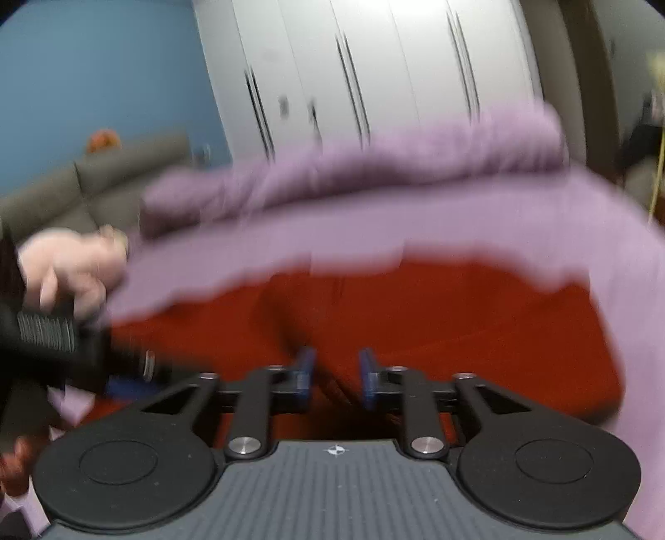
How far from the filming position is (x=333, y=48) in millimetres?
1747

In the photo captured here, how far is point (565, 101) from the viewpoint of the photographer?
2.328m

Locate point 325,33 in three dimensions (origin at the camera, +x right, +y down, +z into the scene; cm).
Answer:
(-7.8, -178.2, 168.9)

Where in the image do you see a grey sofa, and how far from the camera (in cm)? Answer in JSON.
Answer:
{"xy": [104, 187], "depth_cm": 130.6}

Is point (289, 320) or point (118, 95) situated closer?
point (289, 320)

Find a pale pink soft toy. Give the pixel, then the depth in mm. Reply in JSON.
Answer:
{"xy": [71, 266], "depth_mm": 596}

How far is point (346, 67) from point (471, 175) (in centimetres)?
166.7

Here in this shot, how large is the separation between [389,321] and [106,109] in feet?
7.022

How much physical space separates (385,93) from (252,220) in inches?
59.73

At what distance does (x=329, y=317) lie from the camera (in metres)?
0.368

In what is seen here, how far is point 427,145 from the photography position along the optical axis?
0.774 metres

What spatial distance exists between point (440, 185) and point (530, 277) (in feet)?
1.652

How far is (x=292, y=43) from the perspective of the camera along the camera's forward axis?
1.794 meters

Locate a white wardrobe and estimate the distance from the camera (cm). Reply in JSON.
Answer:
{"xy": [374, 83], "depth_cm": 181.5}

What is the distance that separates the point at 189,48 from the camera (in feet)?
6.033

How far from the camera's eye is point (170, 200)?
1070mm

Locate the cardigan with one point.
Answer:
(457, 332)

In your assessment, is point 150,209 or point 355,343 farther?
point 150,209

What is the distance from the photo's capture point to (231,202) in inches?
40.02

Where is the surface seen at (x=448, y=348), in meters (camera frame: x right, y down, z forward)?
(0.090, 0.054, 0.236)

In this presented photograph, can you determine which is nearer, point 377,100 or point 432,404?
point 432,404
